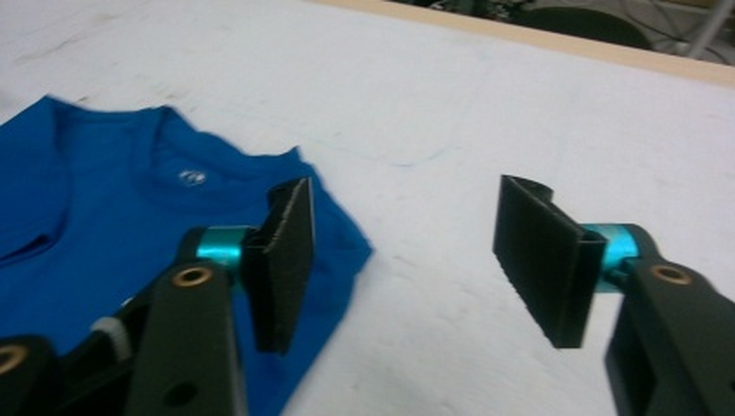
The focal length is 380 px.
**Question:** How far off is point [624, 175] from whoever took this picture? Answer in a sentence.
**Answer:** Seen from the camera, point [624, 175] lies at a depth of 23.8 centimeters.

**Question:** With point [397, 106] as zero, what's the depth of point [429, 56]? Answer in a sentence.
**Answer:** In this image, point [429, 56] is behind point [397, 106] by roughly 4.8 centimeters.

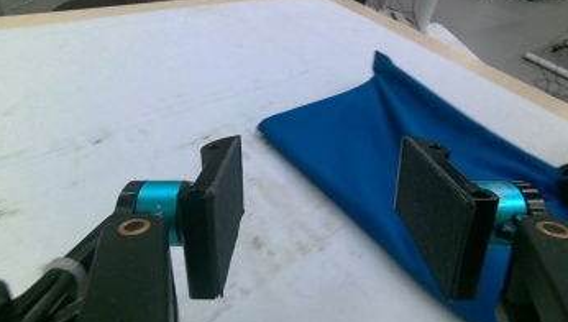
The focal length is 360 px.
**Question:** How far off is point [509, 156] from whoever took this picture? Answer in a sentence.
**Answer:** Seen from the camera, point [509, 156] lies at a depth of 29.3 centimeters.

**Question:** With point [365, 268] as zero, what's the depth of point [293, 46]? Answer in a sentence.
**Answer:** In this image, point [293, 46] is behind point [365, 268] by roughly 21.5 centimeters.

